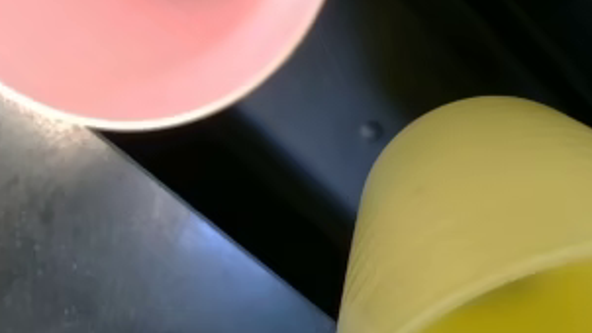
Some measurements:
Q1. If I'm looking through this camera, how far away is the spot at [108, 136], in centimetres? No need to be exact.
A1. 21 centimetres

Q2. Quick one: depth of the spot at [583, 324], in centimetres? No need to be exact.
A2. 14 centimetres

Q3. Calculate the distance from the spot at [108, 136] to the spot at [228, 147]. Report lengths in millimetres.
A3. 39 millimetres

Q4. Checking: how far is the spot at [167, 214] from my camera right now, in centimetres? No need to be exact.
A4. 22 centimetres

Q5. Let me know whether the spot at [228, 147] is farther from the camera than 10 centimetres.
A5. Yep

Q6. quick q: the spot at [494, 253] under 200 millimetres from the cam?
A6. Yep

